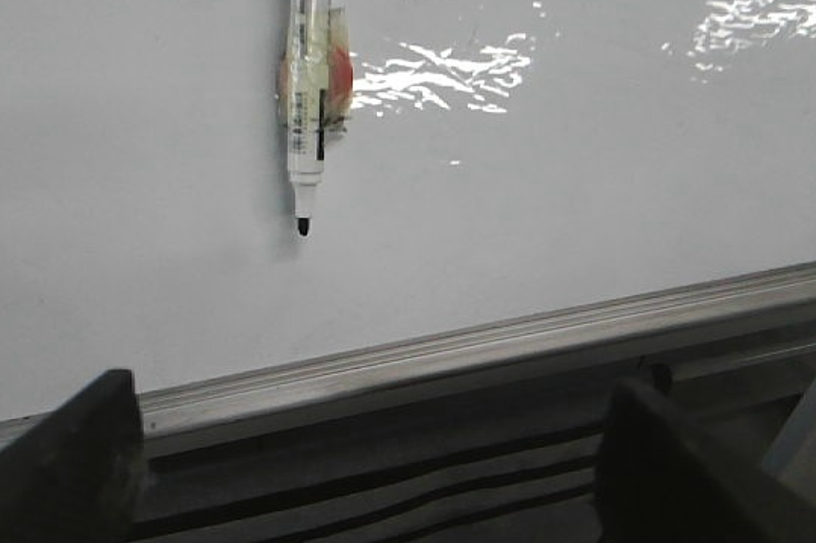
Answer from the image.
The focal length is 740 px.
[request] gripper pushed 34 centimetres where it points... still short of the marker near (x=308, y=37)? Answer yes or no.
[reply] no
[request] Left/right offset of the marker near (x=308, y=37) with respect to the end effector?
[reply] 2.3 centimetres left
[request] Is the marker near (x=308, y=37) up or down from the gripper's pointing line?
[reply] up
